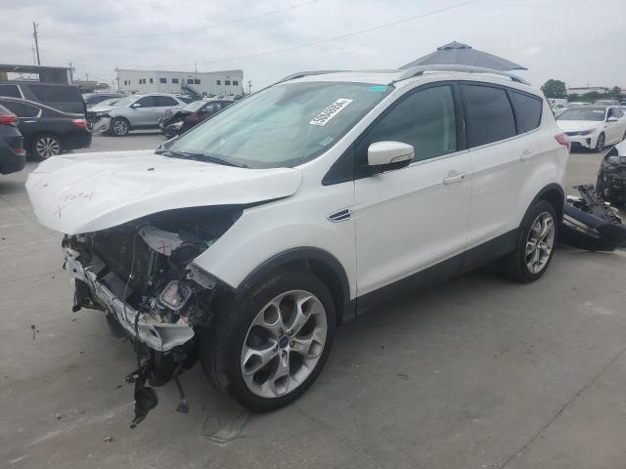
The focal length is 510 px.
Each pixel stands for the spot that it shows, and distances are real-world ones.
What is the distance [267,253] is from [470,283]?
2.82 m

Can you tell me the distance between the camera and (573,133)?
15.8 metres

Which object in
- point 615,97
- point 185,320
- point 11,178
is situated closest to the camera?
point 185,320

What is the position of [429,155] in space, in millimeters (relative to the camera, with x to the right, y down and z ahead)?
(798, -538, 3514)

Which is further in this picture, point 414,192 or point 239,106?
point 239,106

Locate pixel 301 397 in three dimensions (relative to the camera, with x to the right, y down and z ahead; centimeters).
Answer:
(-7, 95, 301)

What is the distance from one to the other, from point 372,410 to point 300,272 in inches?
35.0

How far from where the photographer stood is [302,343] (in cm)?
292

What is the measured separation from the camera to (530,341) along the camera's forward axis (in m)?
3.70

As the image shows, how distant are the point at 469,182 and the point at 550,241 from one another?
1.63m

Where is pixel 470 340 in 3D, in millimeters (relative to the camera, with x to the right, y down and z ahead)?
(1141, 767, 3717)

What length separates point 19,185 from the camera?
9383 millimetres

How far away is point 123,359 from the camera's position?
3416 mm

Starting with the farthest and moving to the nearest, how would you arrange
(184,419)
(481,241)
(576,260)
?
(576,260)
(481,241)
(184,419)

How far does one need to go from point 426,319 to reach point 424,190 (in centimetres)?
117

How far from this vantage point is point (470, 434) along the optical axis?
270cm

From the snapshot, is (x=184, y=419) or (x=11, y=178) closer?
(x=184, y=419)

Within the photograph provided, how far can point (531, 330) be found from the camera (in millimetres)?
3869

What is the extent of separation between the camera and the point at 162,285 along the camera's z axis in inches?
100

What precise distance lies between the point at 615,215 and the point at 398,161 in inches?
175

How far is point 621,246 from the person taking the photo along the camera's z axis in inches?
237

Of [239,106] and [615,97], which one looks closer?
[239,106]

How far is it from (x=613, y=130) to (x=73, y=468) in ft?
62.2
